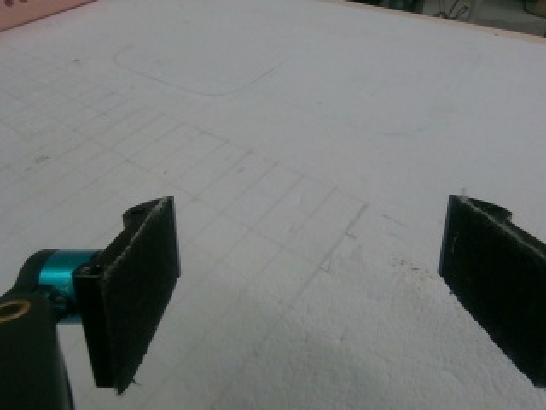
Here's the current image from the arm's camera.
far object point (x=524, y=315) vs point (x=11, y=156): Point (x=11, y=156)
foreground pick, point (x=191, y=258) vs point (x=166, y=173): Point (x=191, y=258)
closest to lens, point (x=162, y=392) or point (x=12, y=132): Point (x=162, y=392)
